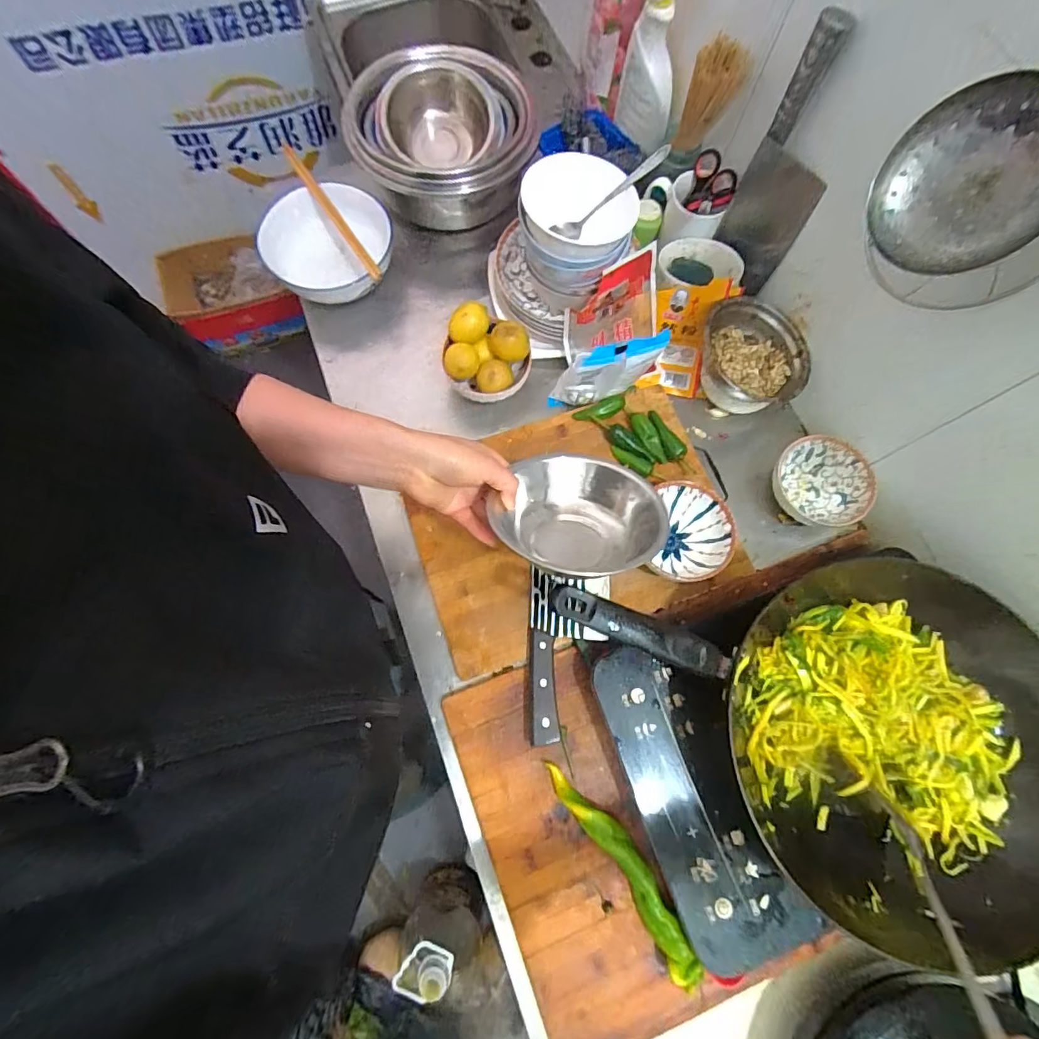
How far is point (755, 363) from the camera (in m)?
0.623
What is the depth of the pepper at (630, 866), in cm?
50.1
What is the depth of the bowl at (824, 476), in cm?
63.7
